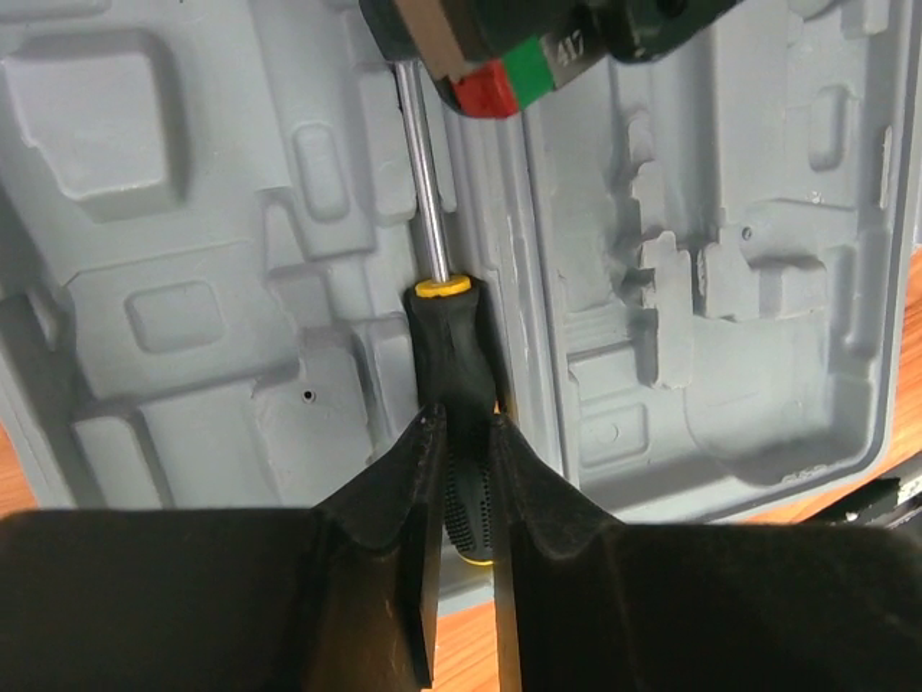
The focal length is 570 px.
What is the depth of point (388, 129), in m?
0.135
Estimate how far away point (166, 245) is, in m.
0.134
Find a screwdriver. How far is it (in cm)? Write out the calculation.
Position in the image: (451, 369)
Opposite edges: (407, 318), (480, 307)
Span in pixels = √((480 − 407)² + (318 − 307)²) = 74 px
Physical span ≈ 1.9 cm
Distance = focal length × physical span / span in pixels = 570 × 1.9 / 74 = 14.6 cm
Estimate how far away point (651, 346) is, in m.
0.170
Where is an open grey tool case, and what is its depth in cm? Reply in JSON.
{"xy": [173, 287], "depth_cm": 13.7}
